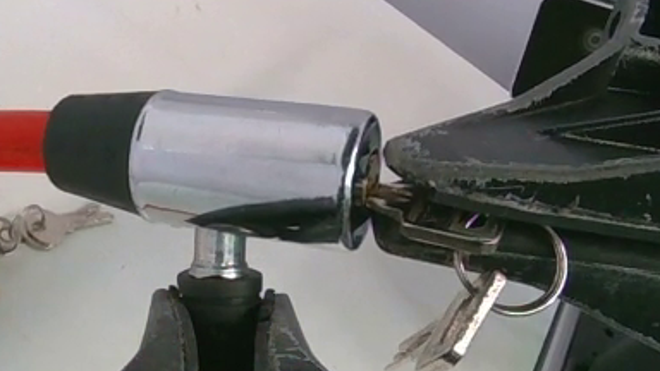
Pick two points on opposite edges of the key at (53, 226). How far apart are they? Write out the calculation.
Real span ≈ 3.8 cm
Opposite edges: (21, 228), (100, 225)
Apparent span = √((100 - 21)² + (228 - 225)²) = 79 px
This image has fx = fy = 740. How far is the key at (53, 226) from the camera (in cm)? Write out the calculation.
Depth = focal length · real span / apparent span = 740 · 3.8 / 79 = 35.6 cm
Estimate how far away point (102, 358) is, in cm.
32.0
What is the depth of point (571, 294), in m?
0.125
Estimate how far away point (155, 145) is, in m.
0.130
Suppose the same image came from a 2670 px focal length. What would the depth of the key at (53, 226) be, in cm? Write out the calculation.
Depth = focal length · real span / apparent span = 2670 · 3.8 / 79 = 128.4 cm
